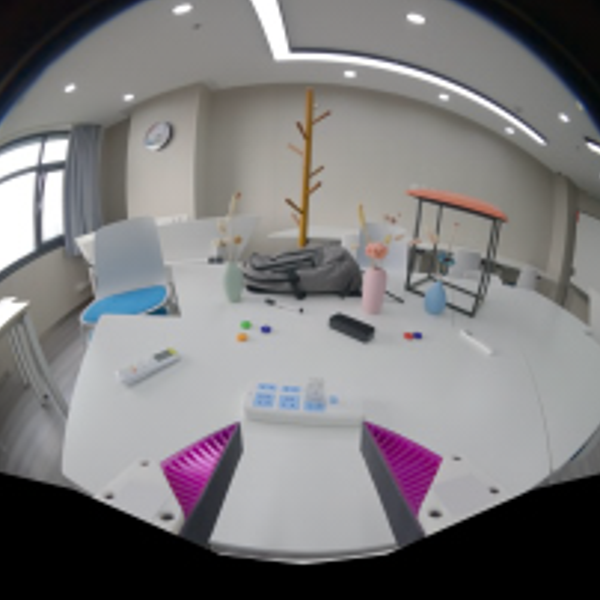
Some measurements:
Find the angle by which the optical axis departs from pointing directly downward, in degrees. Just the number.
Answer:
68
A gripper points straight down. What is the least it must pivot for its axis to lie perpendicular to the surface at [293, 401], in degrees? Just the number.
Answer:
1
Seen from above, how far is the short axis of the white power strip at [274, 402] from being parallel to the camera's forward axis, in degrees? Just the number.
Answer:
4
